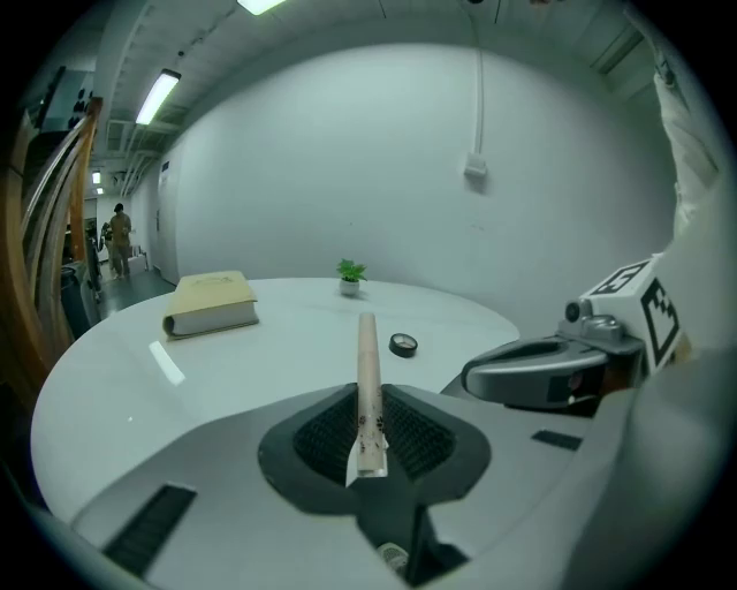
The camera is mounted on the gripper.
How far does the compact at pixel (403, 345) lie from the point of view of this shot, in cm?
~28.6 cm
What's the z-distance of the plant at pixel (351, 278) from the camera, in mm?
~499 mm
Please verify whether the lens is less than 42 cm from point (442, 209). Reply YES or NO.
NO
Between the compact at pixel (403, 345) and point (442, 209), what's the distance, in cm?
~68.9 cm
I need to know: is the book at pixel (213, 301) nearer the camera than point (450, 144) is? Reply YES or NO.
YES
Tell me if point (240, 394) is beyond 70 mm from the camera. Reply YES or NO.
YES
